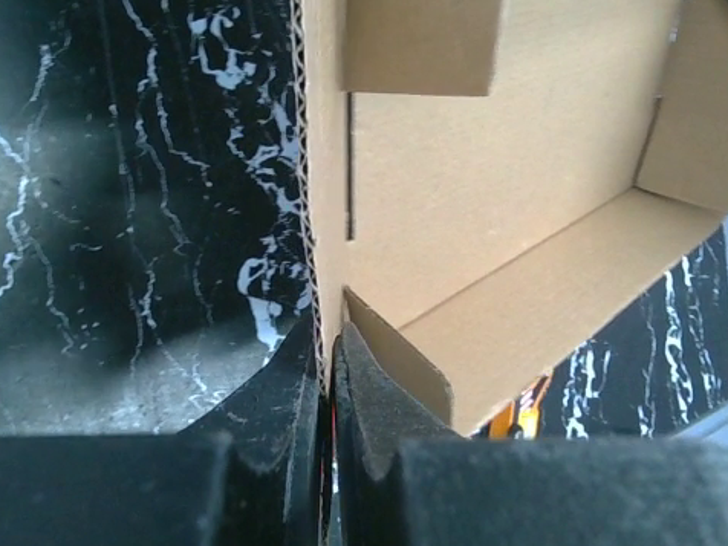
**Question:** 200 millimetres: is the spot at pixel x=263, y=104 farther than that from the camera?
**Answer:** Yes

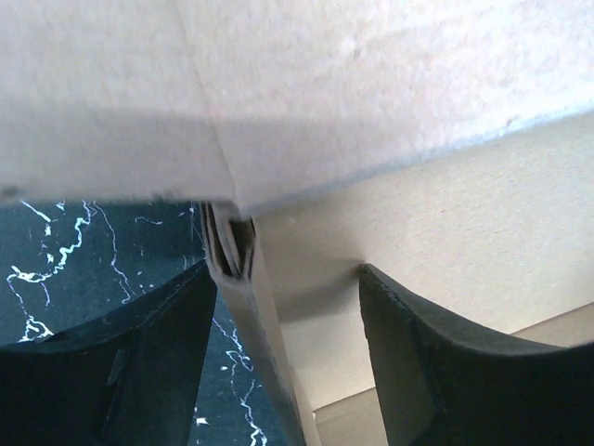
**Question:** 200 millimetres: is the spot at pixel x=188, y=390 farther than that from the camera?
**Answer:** No

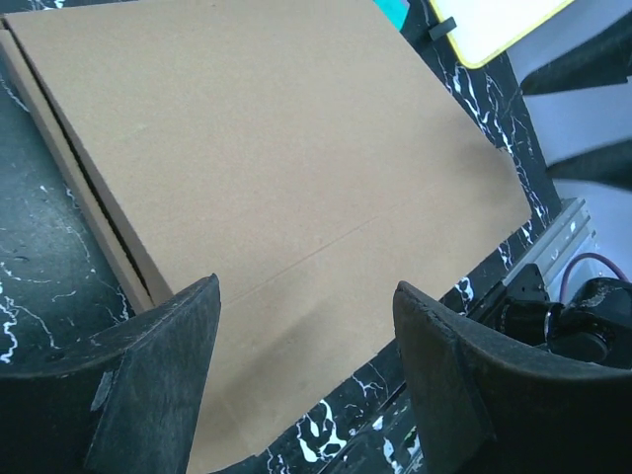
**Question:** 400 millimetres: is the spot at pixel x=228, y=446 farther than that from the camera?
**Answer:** No

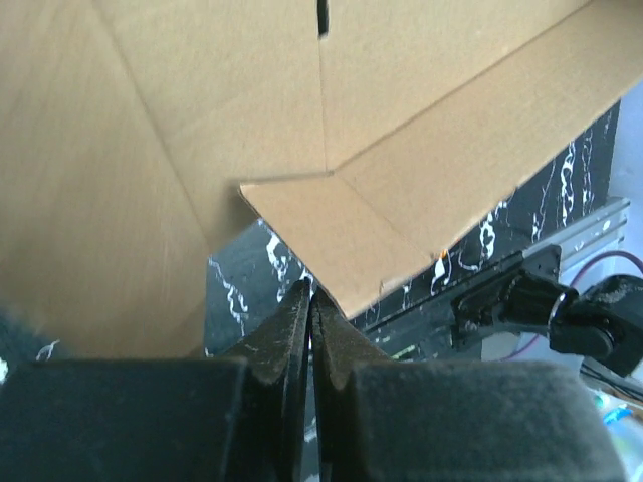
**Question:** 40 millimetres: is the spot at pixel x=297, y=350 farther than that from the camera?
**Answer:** Yes

